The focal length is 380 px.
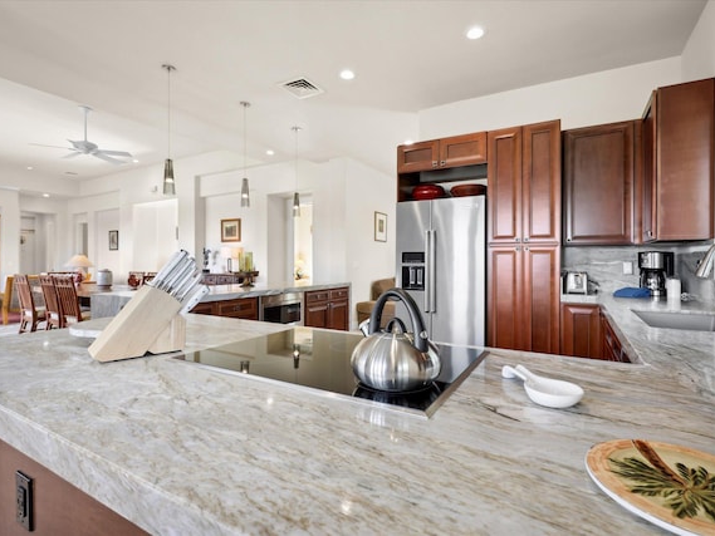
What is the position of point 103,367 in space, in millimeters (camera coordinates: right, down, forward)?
(-703, 276, 1071)

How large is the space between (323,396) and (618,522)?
1.79 ft

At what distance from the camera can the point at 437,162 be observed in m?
3.46

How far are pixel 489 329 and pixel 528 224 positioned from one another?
93cm

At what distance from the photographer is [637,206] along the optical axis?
9.14 feet

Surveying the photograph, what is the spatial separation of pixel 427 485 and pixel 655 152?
2.77 meters

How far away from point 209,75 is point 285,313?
2440 millimetres

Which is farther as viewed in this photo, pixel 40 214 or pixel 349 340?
pixel 40 214

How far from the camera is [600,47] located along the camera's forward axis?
282 centimetres

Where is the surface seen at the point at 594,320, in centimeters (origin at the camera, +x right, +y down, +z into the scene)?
(175, 39, 271)

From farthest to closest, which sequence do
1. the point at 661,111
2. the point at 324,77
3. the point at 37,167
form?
the point at 37,167, the point at 324,77, the point at 661,111

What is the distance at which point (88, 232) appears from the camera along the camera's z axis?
31.8 feet

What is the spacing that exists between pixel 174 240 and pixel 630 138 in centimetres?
801

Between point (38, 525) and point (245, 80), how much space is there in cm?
353

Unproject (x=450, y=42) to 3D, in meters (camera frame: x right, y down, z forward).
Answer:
(0.70, -1.69, 2.80)

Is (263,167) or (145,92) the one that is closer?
(145,92)

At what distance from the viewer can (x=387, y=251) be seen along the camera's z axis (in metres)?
7.30

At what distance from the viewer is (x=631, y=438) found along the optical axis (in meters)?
0.60

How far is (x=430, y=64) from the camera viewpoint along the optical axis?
3.12 meters

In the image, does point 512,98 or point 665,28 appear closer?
point 665,28

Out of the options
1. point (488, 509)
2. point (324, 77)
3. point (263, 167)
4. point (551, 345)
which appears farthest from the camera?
point (263, 167)

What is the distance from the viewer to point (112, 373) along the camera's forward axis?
1.01 metres

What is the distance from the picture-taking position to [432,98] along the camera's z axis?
148 inches
